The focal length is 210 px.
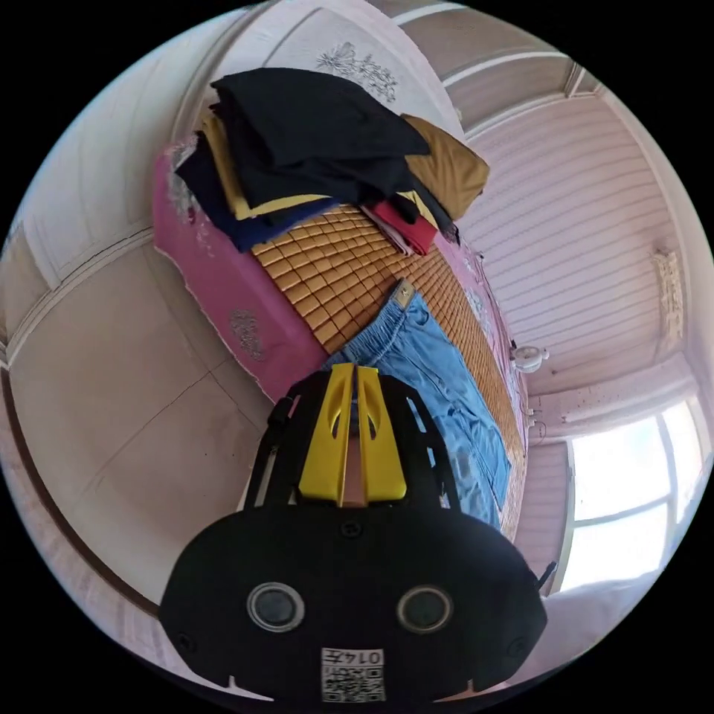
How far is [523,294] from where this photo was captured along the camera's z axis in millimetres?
1889

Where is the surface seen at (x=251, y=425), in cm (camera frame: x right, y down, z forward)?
(-41.6, 23.8, 73.6)

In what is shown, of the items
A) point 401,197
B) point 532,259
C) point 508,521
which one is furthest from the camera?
point 532,259

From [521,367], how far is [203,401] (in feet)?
7.089

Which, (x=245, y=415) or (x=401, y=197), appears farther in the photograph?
(x=245, y=415)

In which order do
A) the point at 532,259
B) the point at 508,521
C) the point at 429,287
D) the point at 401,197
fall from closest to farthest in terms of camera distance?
the point at 401,197, the point at 429,287, the point at 508,521, the point at 532,259

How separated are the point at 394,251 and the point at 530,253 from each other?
2.143 meters

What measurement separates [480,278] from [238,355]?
6.462ft

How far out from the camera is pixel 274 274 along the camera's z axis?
0.315m

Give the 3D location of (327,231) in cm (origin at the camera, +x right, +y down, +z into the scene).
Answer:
(-7.0, -30.3, 42.0)

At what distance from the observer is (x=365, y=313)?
428 mm

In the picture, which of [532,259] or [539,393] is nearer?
[532,259]

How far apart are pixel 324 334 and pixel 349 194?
0.774 feet

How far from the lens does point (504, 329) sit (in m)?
1.778

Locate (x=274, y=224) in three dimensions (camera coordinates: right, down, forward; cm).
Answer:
(-13.6, -22.6, 28.0)

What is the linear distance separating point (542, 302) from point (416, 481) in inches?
111.22

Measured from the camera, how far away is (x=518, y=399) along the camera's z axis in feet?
5.002

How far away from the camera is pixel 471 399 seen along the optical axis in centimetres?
62.6

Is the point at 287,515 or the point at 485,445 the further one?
the point at 485,445

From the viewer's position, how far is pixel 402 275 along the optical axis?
587 mm

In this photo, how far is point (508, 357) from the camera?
1.551 metres

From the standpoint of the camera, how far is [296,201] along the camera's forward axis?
267 mm

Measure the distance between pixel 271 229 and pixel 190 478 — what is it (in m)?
0.795
